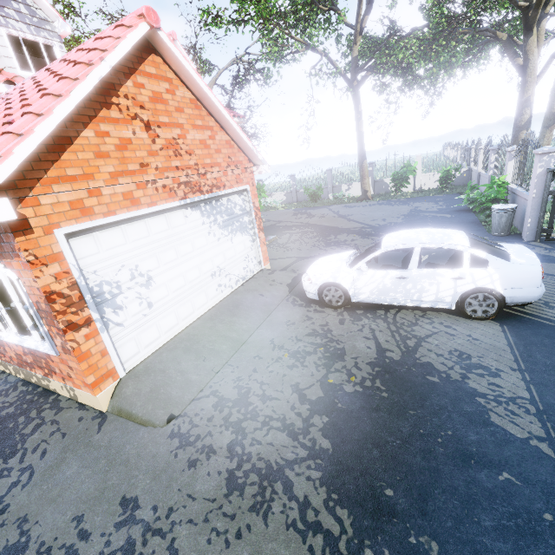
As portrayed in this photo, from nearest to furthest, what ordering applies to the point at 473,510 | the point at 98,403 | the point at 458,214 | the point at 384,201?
the point at 473,510, the point at 98,403, the point at 458,214, the point at 384,201

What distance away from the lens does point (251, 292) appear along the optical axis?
24.3 feet

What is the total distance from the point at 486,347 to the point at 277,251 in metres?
8.18

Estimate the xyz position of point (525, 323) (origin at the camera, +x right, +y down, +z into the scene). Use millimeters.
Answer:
(4389, 804, 4902)

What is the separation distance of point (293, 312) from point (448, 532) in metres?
4.50

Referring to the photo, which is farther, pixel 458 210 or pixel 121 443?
pixel 458 210

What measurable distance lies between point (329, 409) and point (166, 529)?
7.35 feet

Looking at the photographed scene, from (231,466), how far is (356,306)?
4.18m

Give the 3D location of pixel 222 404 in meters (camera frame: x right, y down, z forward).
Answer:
(-0.84, 1.95, 4.25)

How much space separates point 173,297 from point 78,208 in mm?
2378

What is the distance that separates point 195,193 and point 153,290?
2.31m

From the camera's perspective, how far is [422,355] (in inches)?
179

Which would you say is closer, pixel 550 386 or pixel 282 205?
pixel 550 386

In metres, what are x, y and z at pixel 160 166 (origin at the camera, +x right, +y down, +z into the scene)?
(-2.23, -2.13, 5.31)

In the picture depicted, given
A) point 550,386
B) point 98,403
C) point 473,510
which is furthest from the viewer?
point 98,403

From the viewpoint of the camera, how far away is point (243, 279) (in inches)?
318

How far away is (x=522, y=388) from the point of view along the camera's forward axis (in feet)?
12.1

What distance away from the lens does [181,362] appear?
5074mm

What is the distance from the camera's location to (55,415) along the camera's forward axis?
15.1ft

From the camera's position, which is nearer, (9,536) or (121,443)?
(9,536)

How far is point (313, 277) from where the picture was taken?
641cm

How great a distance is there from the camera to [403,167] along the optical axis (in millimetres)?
18016

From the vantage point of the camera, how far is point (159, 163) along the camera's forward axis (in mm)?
5273
